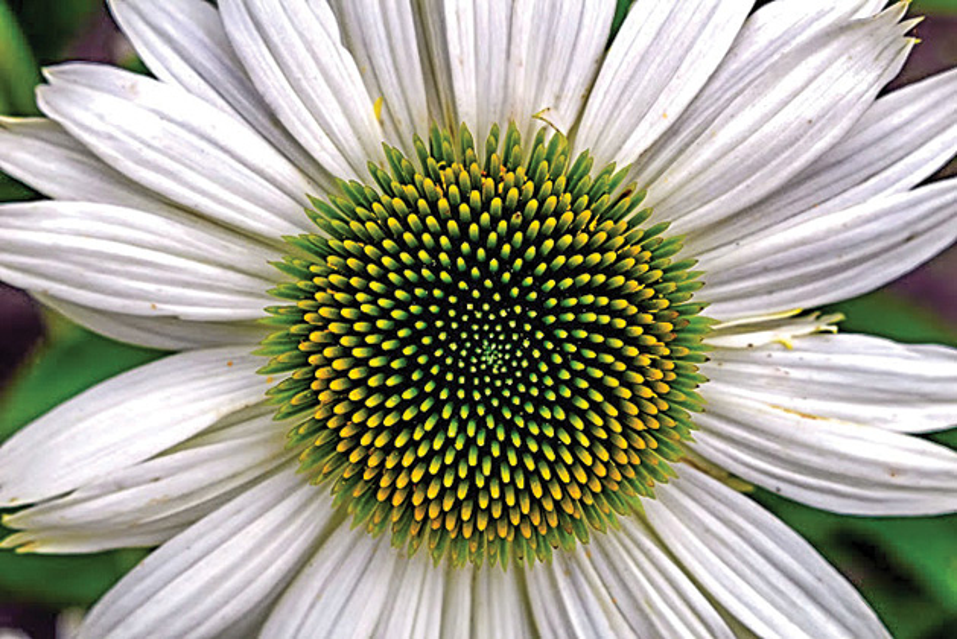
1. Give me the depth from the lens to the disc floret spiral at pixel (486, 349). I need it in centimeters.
11.4 cm
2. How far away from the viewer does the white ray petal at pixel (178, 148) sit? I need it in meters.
0.111 m
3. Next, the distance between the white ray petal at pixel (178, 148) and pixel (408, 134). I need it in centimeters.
1.7 cm
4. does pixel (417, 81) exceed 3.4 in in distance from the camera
yes
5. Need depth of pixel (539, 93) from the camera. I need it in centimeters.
11.5 cm
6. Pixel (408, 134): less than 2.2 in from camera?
no
